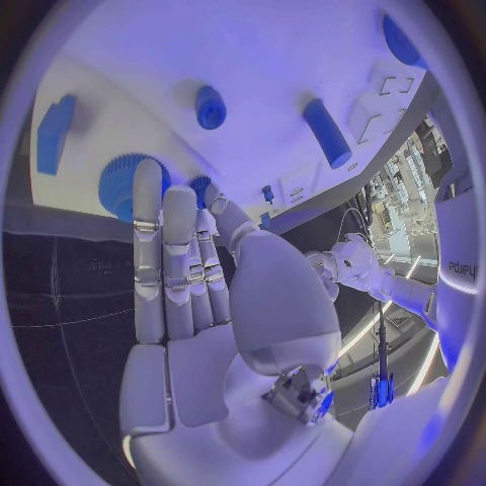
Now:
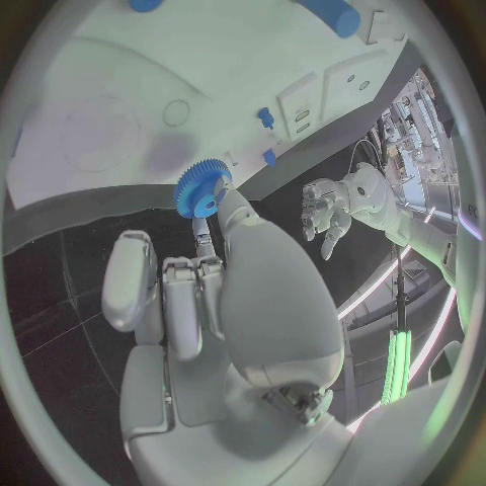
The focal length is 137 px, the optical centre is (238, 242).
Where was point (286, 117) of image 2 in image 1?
[283, 194]
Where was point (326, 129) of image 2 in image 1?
[317, 197]
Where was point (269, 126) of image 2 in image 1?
[269, 200]
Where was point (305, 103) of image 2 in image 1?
[300, 184]
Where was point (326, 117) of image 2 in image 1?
[317, 190]
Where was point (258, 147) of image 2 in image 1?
[257, 211]
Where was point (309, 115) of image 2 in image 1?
[302, 191]
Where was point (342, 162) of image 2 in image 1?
[332, 224]
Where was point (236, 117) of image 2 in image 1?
[244, 192]
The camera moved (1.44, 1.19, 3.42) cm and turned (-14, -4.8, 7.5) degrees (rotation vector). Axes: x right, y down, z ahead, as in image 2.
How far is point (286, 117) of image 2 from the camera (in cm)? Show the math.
In image 1: (283, 194)
Lens distortion: too large to triangulate
Depth ~ 14.9 cm
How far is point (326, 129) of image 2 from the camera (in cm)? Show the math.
In image 1: (317, 197)
Lens distortion: too large to triangulate
Depth ~ 23.4 cm
